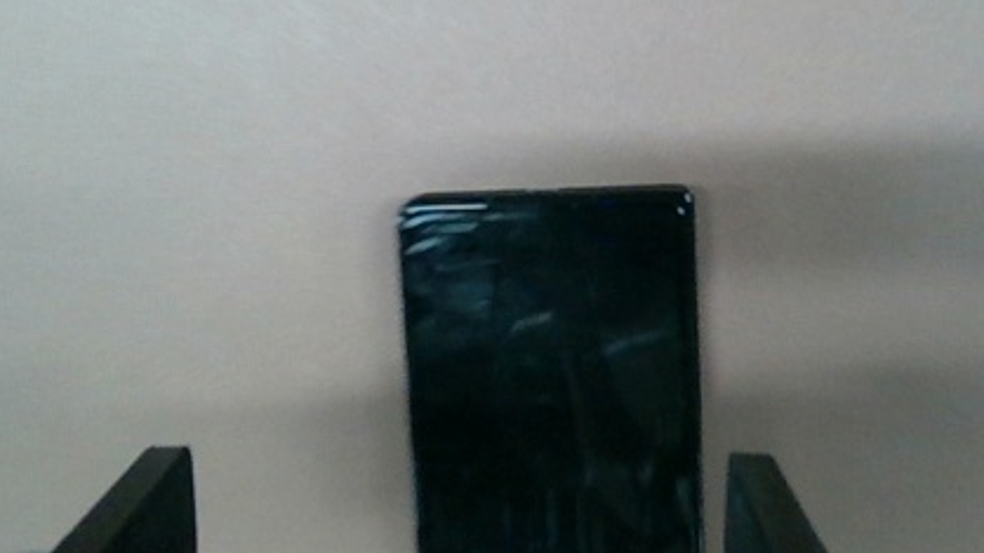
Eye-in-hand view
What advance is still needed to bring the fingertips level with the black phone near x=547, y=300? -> About 5.1 centimetres, forward only.
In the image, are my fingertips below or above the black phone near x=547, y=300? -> The fingertips appear below the black phone near x=547, y=300 in the image.
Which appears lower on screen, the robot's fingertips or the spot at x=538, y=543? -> The spot at x=538, y=543 is lower in the shot.
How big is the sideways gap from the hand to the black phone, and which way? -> 1.6 centimetres to the right or so.
